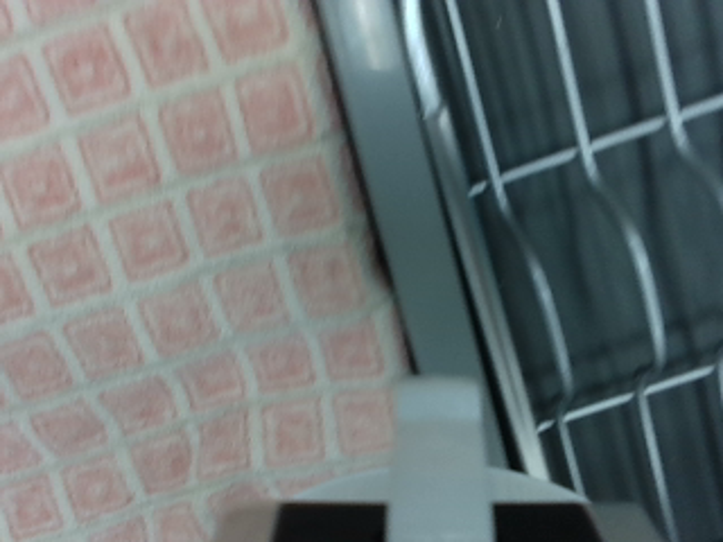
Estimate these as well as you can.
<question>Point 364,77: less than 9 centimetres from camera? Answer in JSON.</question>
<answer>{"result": false}</answer>
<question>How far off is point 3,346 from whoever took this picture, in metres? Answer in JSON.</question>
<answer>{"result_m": 0.197}</answer>
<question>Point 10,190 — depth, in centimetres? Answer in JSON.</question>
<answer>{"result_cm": 18.4}</answer>
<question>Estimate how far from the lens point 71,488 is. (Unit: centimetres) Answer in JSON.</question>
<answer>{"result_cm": 21.4}</answer>
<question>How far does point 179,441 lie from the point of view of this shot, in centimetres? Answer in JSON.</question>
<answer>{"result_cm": 21.1}</answer>
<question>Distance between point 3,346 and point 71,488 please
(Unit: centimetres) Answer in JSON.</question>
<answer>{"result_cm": 5.0}</answer>
